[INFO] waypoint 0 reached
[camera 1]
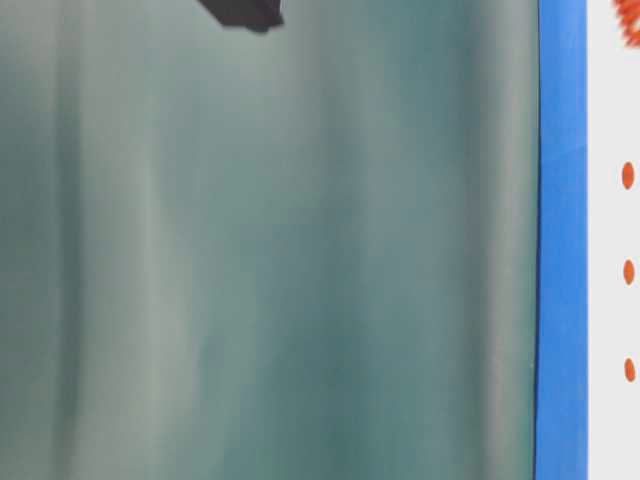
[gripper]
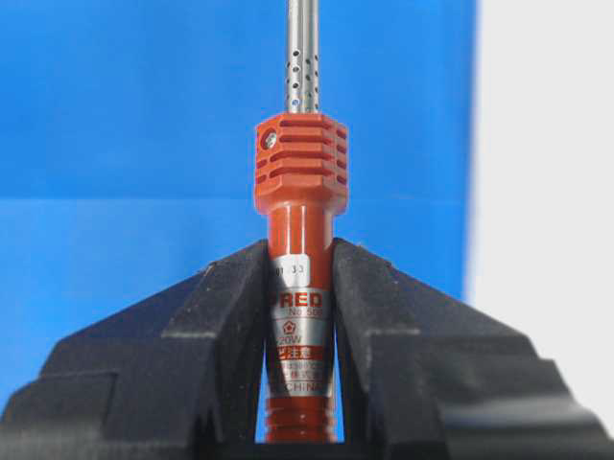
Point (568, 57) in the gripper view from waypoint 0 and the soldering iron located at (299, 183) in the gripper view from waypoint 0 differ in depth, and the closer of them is the soldering iron located at (299, 183) in the gripper view from waypoint 0.
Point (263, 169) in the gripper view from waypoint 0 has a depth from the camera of 15.4 cm.
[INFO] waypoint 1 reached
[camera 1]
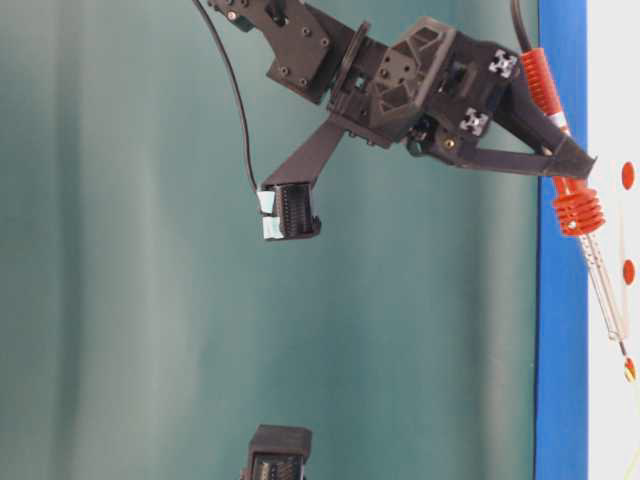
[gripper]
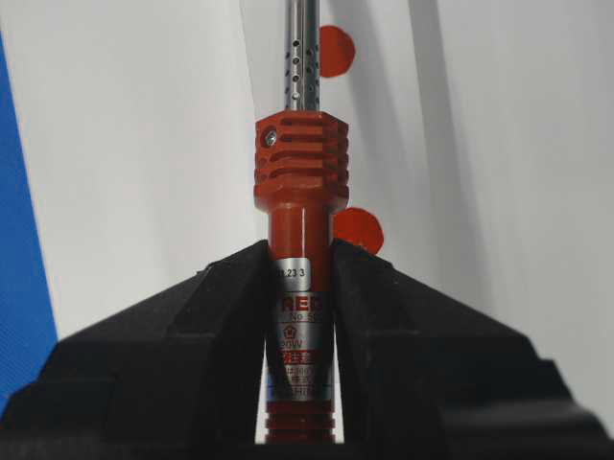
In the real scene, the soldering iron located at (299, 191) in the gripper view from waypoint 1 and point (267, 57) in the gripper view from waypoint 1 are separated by 7.3 cm, point to point.
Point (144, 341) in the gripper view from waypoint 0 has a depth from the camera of 8.2 cm.
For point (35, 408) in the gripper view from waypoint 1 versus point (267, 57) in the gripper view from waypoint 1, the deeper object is point (267, 57) in the gripper view from waypoint 1.
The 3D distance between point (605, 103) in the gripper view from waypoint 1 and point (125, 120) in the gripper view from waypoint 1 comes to 17.0 cm.
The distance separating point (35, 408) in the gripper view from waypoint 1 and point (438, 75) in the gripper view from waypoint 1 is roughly 18.6 cm.
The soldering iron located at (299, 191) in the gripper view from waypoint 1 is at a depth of 14.8 cm.
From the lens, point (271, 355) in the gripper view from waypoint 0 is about 14.6 cm away.
